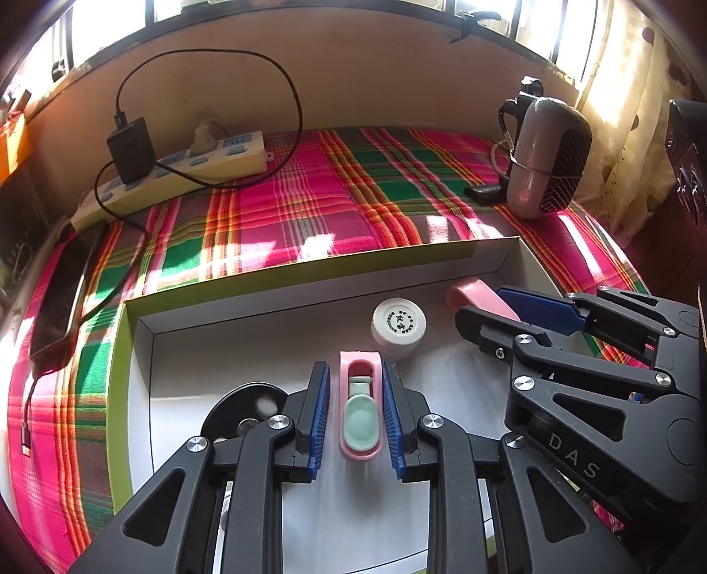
Estimate how far from the lens the spot at pixel (587, 315) is. Use a full sentence.
Answer: The spot at pixel (587, 315) lies at roughly 3.9 inches from the camera.
Need the closer of the spot at pixel (291, 492) and the spot at pixel (491, 154) to the camera. Use a full sentence.
Answer: Looking at the spot at pixel (291, 492) and the spot at pixel (491, 154), what sits nearer the lens is the spot at pixel (291, 492).
How far apart are the spot at pixel (362, 485) and the spot at pixel (491, 154) in real space, point to point? Use a full sentence.
Answer: The vector from the spot at pixel (362, 485) to the spot at pixel (491, 154) has a length of 17.2 inches.
Say the depth of the spot at pixel (362, 485). Use a full sentence.
Answer: The spot at pixel (362, 485) has a depth from the camera of 4.0 inches.
